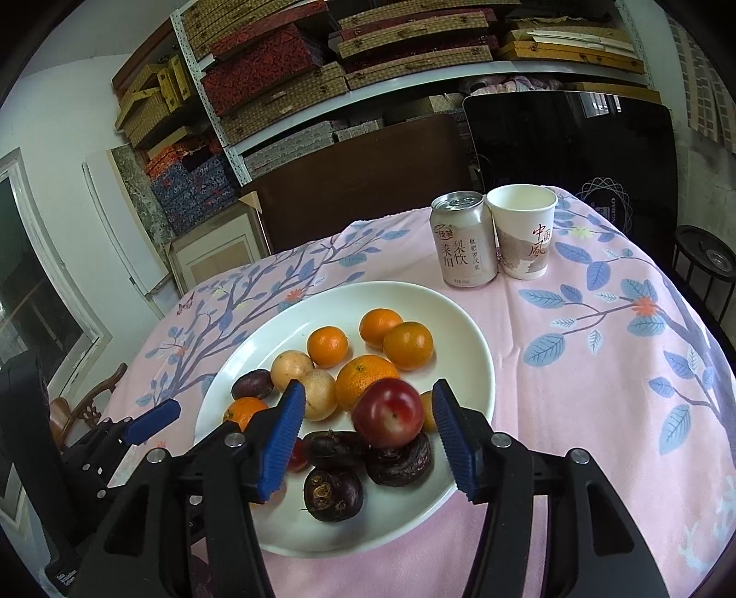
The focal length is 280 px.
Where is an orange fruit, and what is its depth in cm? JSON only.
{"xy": [328, 341], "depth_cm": 24.3}
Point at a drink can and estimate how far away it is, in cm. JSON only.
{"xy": [461, 221], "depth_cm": 24.3}
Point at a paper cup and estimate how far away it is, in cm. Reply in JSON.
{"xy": [522, 258], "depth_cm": 24.6}
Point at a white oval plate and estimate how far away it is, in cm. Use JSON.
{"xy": [287, 530], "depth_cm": 13.8}
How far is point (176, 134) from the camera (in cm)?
98.4
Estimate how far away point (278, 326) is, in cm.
30.3
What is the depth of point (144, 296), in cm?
111.1
